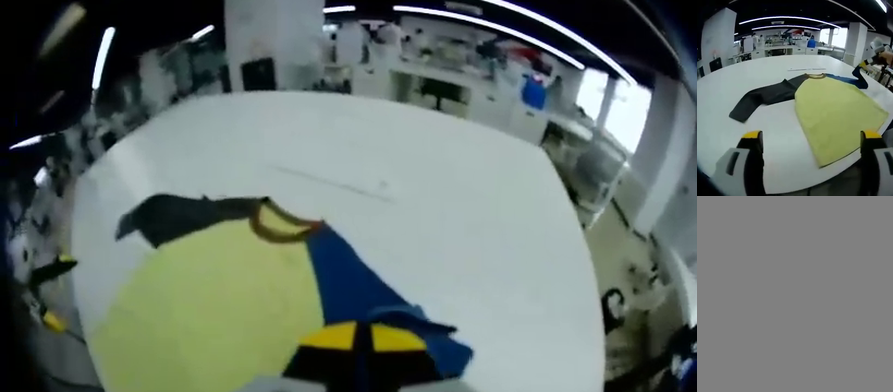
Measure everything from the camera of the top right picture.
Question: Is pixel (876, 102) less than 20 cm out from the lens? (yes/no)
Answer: No.

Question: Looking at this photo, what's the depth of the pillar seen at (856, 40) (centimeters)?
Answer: That's 275.1 cm.

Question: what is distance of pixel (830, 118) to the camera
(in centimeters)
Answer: The depth is 24.1 cm.

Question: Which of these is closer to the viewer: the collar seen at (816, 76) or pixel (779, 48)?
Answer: The collar seen at (816, 76) sits closer.

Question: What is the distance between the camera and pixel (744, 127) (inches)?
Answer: It's about 8.6 in away.

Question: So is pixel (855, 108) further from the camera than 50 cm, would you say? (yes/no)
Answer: No.

